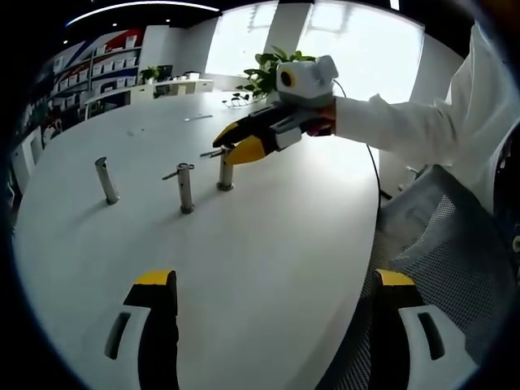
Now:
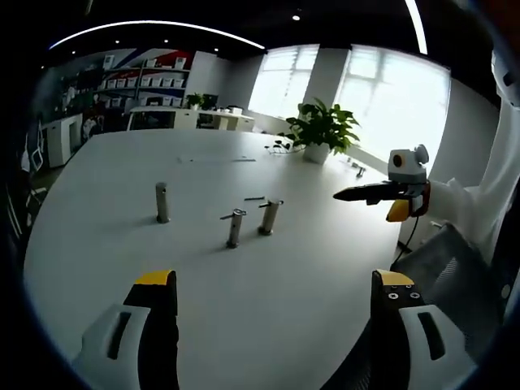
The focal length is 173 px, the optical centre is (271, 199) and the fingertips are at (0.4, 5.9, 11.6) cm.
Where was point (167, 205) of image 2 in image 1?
[112, 181]
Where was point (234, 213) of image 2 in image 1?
[178, 169]
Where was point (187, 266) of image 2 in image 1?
[141, 241]
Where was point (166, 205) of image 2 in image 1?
[110, 181]
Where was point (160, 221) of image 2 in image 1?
[110, 202]
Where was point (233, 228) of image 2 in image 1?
[182, 188]
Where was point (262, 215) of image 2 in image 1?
[218, 168]
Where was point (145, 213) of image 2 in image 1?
[95, 198]
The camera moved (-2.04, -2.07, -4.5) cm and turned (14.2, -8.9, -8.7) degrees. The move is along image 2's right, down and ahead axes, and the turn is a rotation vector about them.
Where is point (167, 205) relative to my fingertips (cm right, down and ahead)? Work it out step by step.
Match in image 1: (112, 181)
Lens distortion: too large to triangulate
Depth ≈ 24.3 cm
Right of the camera ≈ -16.7 cm
Down from the camera ≈ 1.1 cm
Offset = (right, down, depth) - fingertips = (-16.7, 1.1, 24.3) - (0.4, 5.9, 11.6) = (-17.1, -4.8, 12.7) cm
Between the fingers? no
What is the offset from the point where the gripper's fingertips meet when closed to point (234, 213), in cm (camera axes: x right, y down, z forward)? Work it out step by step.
Match in image 1: (178, 169)
Lens distortion: too large to triangulate
Depth ≈ 22.3 cm
Right of the camera = (x - centre x) * depth / focal length = (234 - 271) * 22.3 / 173 = -4.8 cm
Down from the camera = (y - centre y) * depth / focal length = (213 - 199) * 22.3 / 173 = 1.8 cm
Offset = (right, down, depth) - fingertips = (-4.8, 1.8, 22.3) - (0.4, 5.9, 11.6) = (-5.2, -4.1, 10.7) cm
Between the fingers? no
